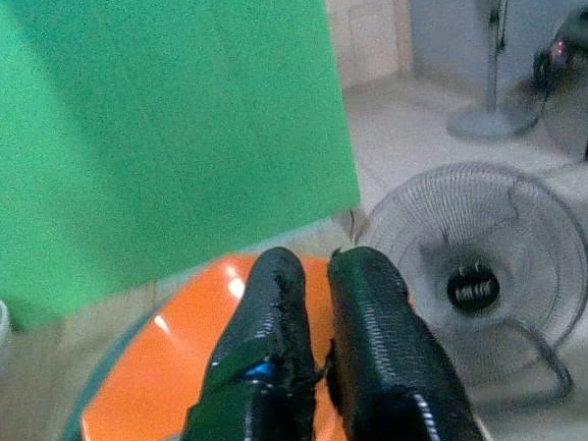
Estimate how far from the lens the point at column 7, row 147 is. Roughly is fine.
12 inches.

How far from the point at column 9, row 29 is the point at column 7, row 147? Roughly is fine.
3 inches.

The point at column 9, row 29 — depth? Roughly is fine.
11 inches.

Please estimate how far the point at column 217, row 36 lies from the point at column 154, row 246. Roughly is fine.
8 inches.

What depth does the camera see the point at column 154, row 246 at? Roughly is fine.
15 inches.

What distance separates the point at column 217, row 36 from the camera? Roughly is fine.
12 inches.

